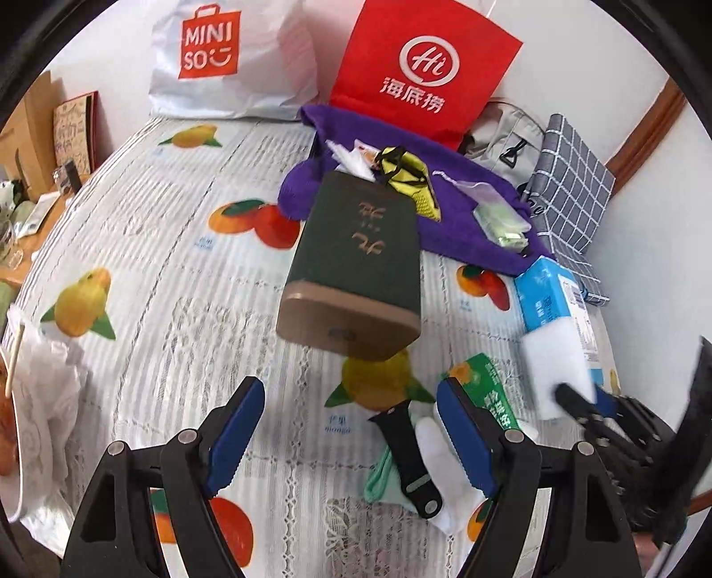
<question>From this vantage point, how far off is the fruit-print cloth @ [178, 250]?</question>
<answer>185mm</answer>
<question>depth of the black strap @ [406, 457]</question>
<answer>157mm</answer>
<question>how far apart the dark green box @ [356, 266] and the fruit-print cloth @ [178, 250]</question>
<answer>148mm</answer>
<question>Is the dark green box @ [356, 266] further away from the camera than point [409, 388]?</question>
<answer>No</answer>
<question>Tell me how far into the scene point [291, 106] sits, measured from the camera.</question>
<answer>291mm</answer>
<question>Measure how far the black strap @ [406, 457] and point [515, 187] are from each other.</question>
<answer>482mm</answer>
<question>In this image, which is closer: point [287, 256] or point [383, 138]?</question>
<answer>Point [287, 256]</answer>
